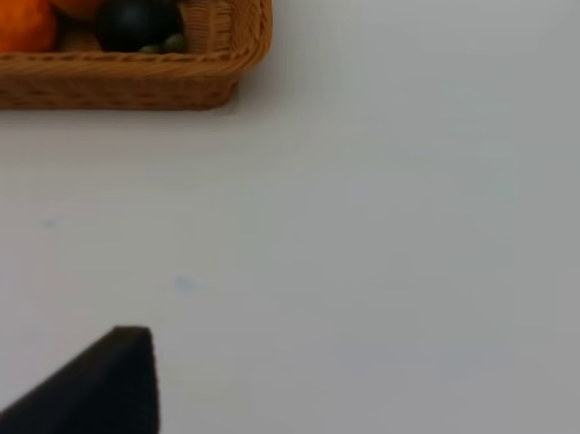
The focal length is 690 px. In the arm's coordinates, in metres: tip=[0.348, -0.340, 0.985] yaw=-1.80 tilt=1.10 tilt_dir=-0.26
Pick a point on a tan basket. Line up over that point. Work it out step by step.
Tan basket: at (136, 75)
Where the gripper would land: below the image
Error right in the image ≈ -0.142 m
Error up in the image ≈ 0.301 m
Image right, in the arm's axes = (cos(yaw), sin(yaw)) = (cos(-1.80), sin(-1.80)) = (-0.227, -0.974)
Image up, in the arm's axes = (-sin(yaw), cos(yaw)) = (0.974, -0.227)
Move = error right × image right + error up × image up = -0.142 × (-0.227, -0.974) + 0.301 × (0.974, -0.227) = (0.325, 0.070) m
Target = tip + move = (0.348, -0.340) + (0.325, 0.070) = (0.673, -0.270) m
Length of the move = √(0.325² + 0.070²) = 0.332 m
Lined up already (within 0.02 m)? 0.332 ≥ 0.02, so no
